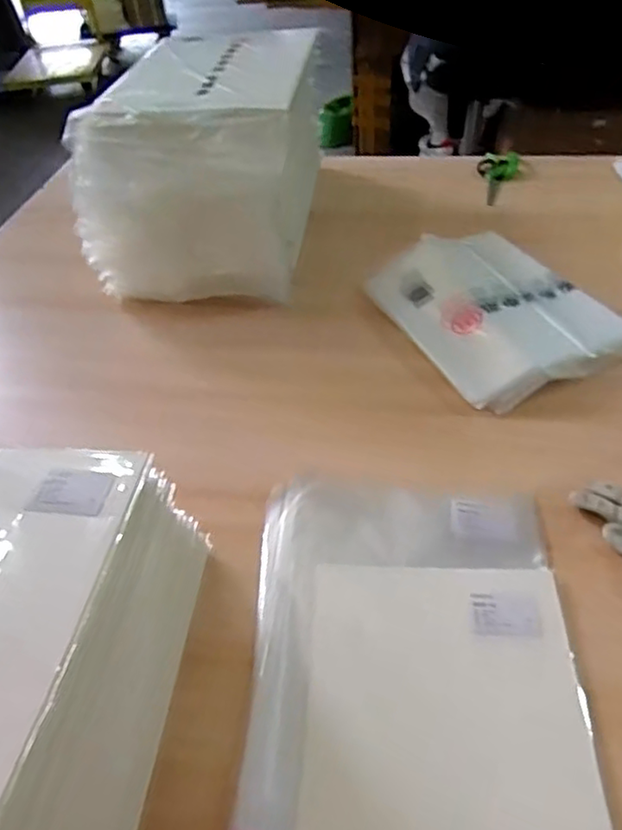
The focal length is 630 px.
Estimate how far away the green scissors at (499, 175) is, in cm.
111.8
